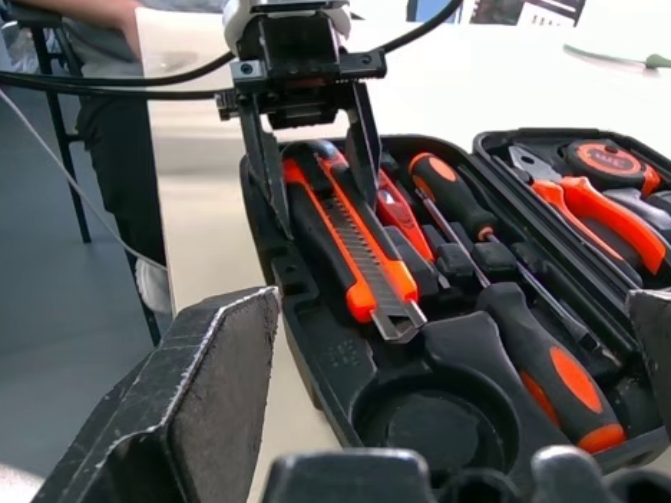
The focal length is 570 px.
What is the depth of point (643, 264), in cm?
31.0
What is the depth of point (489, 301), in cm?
24.9
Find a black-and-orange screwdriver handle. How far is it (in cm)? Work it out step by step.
Pixel: (559, 384)
Edge pixels: (485, 291), (610, 446)
Size in pixels = sqrt((610 - 485)^2 + (446 - 291)^2) = 199 px
Real size ≈ 8.3 cm
Distance from the camera = focal length * real size / size in pixels = 570 * 8.3 / 199 = 23.8 cm
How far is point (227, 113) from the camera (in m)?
0.273
